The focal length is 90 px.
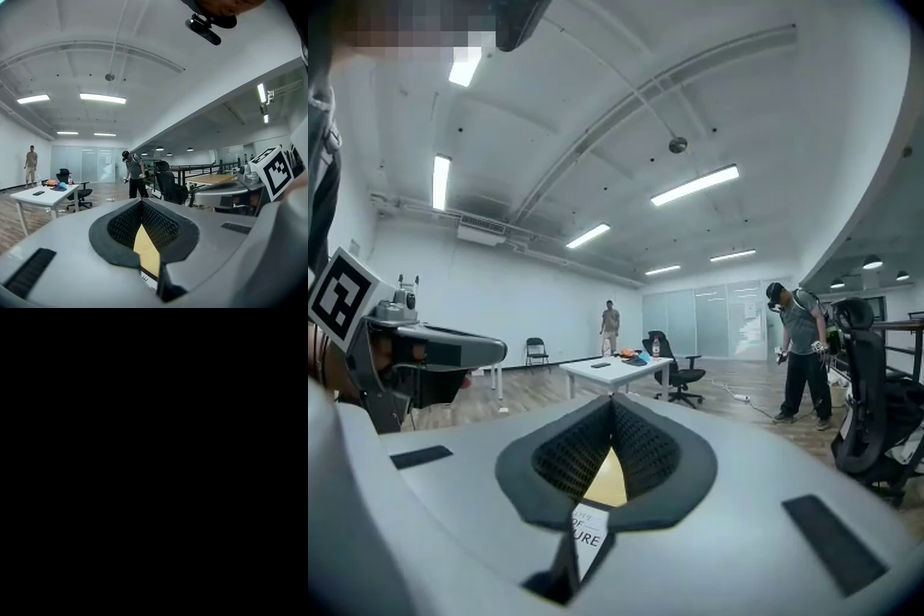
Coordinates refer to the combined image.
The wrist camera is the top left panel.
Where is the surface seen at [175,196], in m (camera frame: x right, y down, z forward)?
(0.298, 0.564, 1.173)

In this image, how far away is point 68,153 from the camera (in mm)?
4188

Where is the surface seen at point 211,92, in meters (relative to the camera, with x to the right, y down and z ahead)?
(1.098, -1.129, 1.390)

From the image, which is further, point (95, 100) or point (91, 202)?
point (95, 100)

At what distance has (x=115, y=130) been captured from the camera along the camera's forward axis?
5.793 m

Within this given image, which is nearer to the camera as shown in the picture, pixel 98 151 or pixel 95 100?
pixel 95 100

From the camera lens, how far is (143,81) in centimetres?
239.9

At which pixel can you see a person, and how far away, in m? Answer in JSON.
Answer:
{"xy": [133, 174], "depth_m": 2.366}

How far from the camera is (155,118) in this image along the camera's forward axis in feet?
10.461

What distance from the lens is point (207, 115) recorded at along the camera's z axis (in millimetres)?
4288

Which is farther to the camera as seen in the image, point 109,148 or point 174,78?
point 109,148

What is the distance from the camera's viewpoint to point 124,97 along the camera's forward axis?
3.027 meters

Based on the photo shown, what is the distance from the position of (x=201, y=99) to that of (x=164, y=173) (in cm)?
162.6

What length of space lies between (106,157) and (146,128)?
3.398 m

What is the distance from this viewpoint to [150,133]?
11.525 feet

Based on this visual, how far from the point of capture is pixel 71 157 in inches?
167.75

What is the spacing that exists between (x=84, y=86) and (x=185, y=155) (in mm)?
8249

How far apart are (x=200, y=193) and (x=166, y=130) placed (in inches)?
106.46
